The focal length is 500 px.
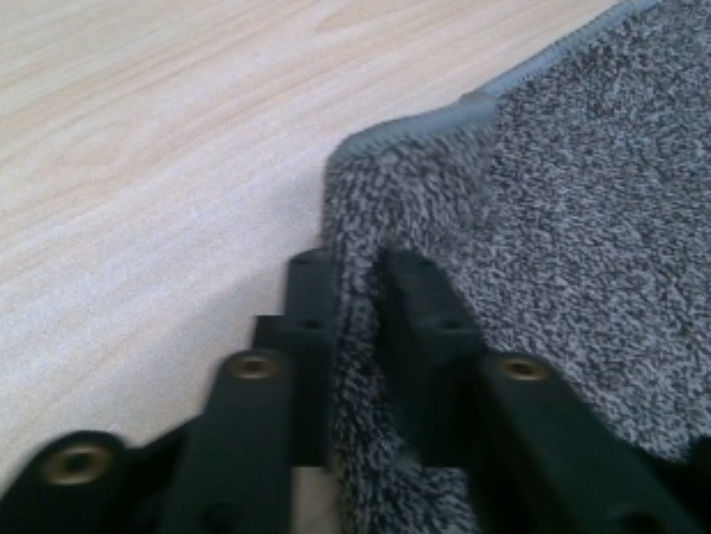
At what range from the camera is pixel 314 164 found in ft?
0.451

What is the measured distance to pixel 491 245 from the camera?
4.84 inches

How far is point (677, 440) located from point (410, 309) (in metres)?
0.065

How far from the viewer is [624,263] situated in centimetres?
12.8

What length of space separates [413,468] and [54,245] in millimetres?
98

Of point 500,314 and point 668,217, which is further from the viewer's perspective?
point 668,217

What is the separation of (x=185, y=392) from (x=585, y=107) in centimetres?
14.0

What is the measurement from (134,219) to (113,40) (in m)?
0.059

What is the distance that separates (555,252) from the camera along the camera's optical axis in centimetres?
12.5

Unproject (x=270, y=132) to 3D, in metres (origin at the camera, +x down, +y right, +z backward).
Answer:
(-0.038, -0.024, -0.139)

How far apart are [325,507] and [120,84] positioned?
0.401 feet

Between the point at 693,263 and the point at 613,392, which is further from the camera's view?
the point at 693,263

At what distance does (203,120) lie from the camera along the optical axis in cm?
13.6

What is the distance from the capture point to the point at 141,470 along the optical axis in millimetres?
61

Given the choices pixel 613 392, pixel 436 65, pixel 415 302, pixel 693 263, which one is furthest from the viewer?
pixel 436 65

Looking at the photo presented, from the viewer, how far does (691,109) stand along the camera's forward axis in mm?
167

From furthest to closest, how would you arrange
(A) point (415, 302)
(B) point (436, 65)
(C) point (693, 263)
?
(B) point (436, 65)
(C) point (693, 263)
(A) point (415, 302)

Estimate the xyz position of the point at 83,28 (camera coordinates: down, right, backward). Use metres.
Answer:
(-0.070, -0.080, -0.140)

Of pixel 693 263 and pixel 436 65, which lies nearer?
pixel 693 263

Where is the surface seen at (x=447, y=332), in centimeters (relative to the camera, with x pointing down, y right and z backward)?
(1.0, 1.4, -7.8)

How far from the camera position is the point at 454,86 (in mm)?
156

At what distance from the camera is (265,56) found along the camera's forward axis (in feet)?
0.485

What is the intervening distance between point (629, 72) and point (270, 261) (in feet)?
0.438
